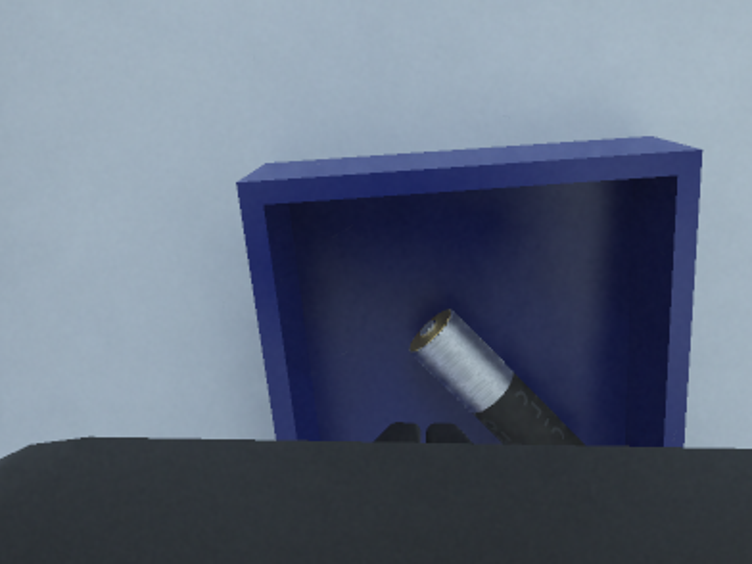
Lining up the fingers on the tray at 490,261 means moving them 2.0 cm to the right and 2.1 cm up.
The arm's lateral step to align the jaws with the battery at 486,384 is 1.8 cm to the right.
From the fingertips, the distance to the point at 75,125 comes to 13.8 cm.
